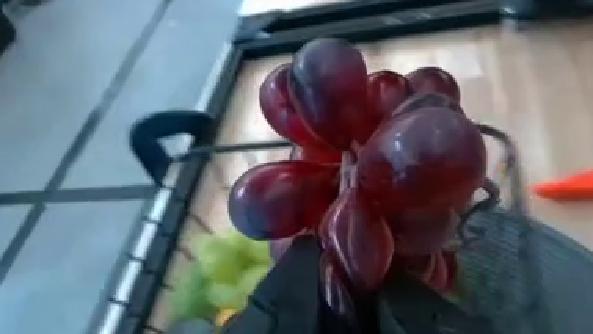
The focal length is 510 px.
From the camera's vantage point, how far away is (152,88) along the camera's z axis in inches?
92.56

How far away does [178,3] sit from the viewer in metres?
2.943

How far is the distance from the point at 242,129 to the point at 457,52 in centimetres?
24.1

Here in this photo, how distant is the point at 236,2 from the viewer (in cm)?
271.9

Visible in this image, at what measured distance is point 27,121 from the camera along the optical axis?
2.502 metres

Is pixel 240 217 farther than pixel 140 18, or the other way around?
pixel 140 18

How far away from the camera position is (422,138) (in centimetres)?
9.4

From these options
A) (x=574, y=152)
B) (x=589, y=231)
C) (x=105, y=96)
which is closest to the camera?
(x=589, y=231)

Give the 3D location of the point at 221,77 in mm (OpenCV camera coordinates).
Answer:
(-89, -106, 608)

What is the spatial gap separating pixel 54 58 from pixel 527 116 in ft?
9.884

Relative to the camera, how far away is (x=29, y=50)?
122.35 inches

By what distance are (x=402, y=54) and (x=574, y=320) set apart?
33.4 cm

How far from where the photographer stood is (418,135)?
0.094 m

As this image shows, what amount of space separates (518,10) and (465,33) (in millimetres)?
58

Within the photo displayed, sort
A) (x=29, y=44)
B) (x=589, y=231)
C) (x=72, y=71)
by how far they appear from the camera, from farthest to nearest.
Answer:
1. (x=29, y=44)
2. (x=72, y=71)
3. (x=589, y=231)

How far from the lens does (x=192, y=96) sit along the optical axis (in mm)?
2201

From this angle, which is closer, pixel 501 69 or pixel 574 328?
pixel 574 328

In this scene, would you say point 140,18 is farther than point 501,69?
Yes

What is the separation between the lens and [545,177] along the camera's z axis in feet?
1.303

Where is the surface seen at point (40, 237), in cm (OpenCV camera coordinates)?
(-94.2, 25.9, 185.2)

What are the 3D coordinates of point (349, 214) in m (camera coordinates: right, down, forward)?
(0.010, 0.009, 0.093)

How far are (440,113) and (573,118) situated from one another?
39.3 centimetres
